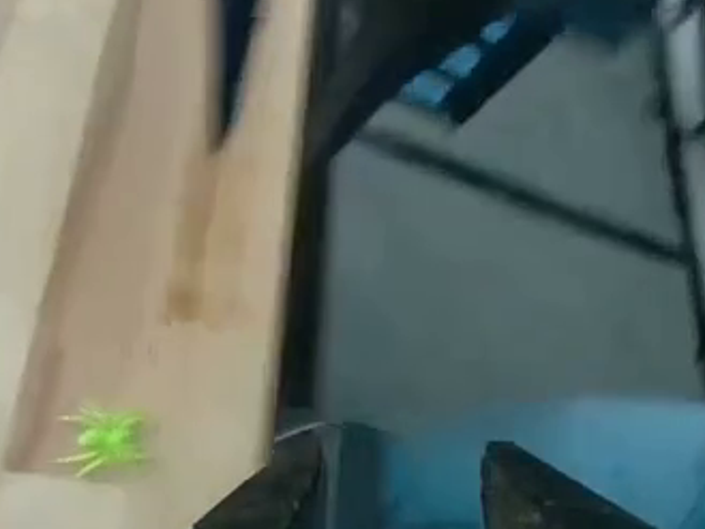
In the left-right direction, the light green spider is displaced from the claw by 0.099 m to the left.
